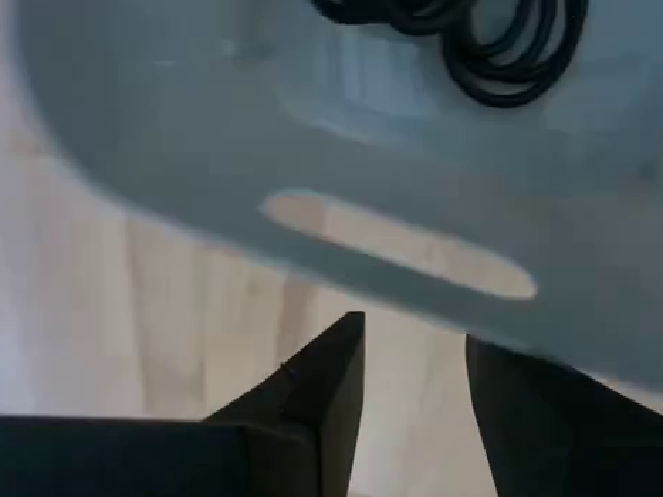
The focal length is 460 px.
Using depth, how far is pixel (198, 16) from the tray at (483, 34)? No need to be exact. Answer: 88 mm
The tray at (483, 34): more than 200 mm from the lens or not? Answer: no
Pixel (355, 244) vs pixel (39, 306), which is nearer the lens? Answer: pixel (355, 244)
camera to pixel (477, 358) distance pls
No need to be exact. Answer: 91 mm
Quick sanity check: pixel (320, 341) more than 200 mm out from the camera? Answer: no
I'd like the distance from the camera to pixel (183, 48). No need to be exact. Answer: 151 mm
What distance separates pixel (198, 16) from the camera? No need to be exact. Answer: 148 mm
